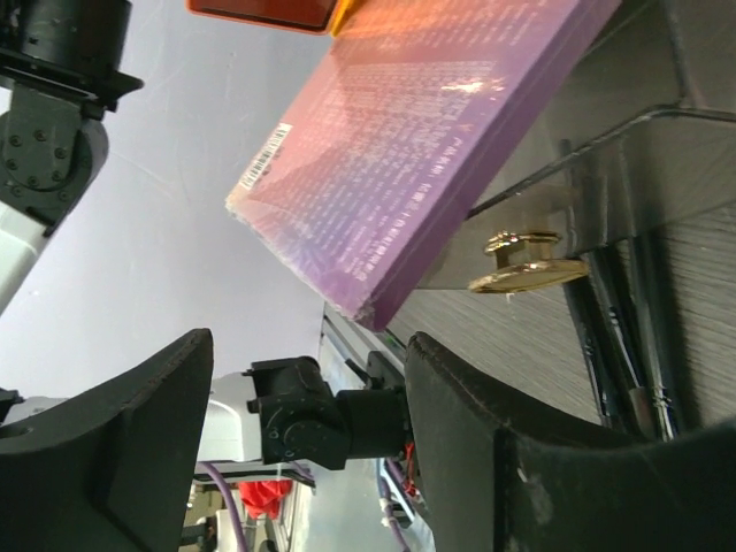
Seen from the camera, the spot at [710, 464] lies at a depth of 4.2 centimeters.
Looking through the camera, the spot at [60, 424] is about 7.3 centimeters away.
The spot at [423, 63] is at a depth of 17.3 centimeters.
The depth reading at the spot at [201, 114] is 62.1 centimeters.
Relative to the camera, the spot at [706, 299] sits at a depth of 22.6 centimeters.
